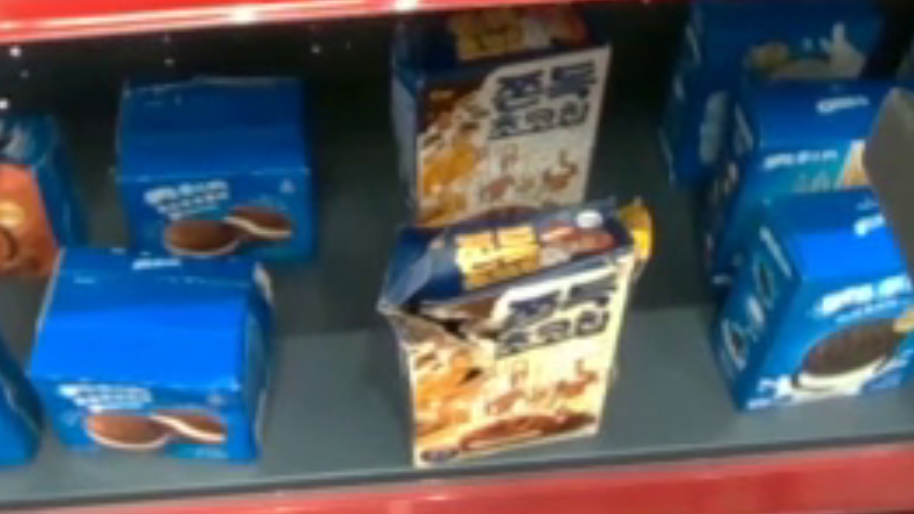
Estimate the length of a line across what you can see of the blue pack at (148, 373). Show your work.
Actual size ~ 10.2 cm
Endpoints: (142, 450), (158, 258)
Size in the image = sqrt((158 - 142)**2 + (450 - 258)**2) = 193 px
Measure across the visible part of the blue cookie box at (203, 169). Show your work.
Actual size ~ 10.4 cm
Endpoints: (120, 169), (309, 169)
Size in the image = 309 - 120 = 189 px
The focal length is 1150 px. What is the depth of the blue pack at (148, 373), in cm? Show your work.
Depth = focal length * actual size / size in the image = 1150 * 10.2 / 193 = 60.8 cm
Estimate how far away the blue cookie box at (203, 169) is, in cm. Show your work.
Depth = focal length * actual size / size in the image = 1150 * 10.4 / 189 = 63.3 cm
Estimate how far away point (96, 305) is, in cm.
57.1
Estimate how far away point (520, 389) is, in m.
0.559
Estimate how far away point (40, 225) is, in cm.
65.2
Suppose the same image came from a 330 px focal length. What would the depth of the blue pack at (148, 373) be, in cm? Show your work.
Depth = focal length * actual size / size in the image = 330 * 10.2 / 193 = 17.4 cm
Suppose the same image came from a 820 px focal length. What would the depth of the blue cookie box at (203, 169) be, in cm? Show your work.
Depth = focal length * actual size / size in the image = 820 * 10.4 / 189 = 45.1 cm
